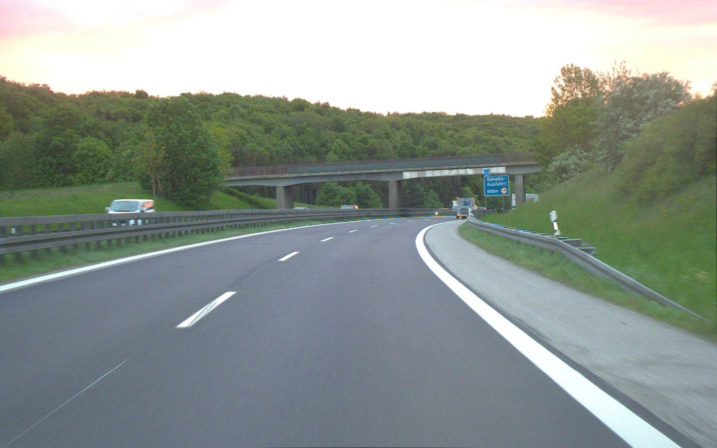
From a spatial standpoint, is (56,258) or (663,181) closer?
(56,258)

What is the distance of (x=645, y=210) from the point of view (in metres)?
44.5

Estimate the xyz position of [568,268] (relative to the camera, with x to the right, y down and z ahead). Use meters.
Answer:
(4.37, 1.00, 26.38)

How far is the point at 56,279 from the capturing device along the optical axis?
2396 cm

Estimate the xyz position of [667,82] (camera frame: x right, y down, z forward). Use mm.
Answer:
(17568, -7676, 72248)

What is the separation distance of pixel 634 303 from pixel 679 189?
24.7m

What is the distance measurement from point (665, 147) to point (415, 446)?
138 feet

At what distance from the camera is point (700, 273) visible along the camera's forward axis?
21388 mm

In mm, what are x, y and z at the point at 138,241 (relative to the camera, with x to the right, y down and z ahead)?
(-6724, 669, 39555)

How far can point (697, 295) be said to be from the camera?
1917 cm

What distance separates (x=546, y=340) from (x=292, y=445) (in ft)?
21.9

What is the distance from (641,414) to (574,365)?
2766mm

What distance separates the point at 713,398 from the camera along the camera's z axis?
10.1m

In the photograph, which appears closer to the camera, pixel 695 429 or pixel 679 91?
pixel 695 429

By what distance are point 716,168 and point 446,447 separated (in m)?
36.7

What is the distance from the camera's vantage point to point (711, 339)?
14266 millimetres

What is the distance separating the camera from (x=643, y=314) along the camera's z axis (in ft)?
57.4

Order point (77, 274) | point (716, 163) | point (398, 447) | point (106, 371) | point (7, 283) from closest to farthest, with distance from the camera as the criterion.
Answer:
point (398, 447) → point (106, 371) → point (7, 283) → point (77, 274) → point (716, 163)

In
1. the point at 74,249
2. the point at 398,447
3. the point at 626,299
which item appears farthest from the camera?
the point at 74,249

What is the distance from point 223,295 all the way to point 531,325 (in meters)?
6.27

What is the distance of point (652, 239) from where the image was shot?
3279 centimetres

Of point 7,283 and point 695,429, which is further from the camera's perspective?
point 7,283

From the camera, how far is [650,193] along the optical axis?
45050 millimetres
